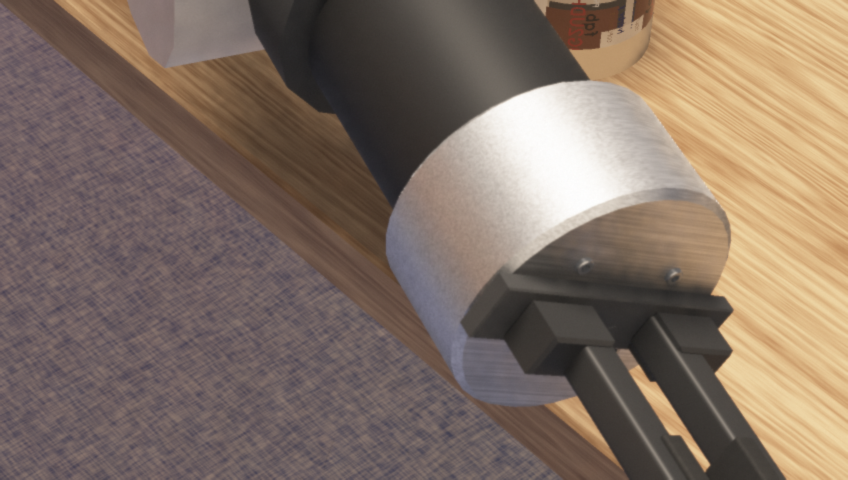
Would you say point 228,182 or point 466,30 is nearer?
point 466,30

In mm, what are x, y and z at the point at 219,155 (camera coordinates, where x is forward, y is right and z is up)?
(780, -75, 31)

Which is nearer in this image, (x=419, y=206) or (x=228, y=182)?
(x=419, y=206)

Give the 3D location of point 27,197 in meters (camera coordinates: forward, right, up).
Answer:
(1.962, -0.367, 0.039)

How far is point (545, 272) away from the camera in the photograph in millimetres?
522

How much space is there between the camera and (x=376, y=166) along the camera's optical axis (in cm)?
57.2

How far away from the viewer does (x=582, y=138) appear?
1.729 ft

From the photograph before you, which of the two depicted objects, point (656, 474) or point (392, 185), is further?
point (392, 185)

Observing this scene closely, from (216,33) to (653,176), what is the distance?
156 mm

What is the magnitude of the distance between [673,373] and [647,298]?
20 millimetres

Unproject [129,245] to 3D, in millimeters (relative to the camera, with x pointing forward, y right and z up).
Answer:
(1919, -267, -5)

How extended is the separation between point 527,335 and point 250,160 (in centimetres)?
26.9

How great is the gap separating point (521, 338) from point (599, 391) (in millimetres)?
23

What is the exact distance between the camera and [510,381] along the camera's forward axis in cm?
55.3

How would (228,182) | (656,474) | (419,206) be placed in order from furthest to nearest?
1. (228,182)
2. (419,206)
3. (656,474)

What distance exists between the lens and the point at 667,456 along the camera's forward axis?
49.9cm

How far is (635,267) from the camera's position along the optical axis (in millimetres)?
539

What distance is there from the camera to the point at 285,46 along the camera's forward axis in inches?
23.47

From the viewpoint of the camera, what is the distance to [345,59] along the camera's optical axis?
0.578m

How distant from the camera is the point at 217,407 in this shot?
1775 millimetres

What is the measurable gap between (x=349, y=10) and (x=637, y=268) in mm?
110

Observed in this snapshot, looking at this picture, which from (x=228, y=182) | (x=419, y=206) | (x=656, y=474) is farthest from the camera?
(x=228, y=182)

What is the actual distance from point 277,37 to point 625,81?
23.9 centimetres
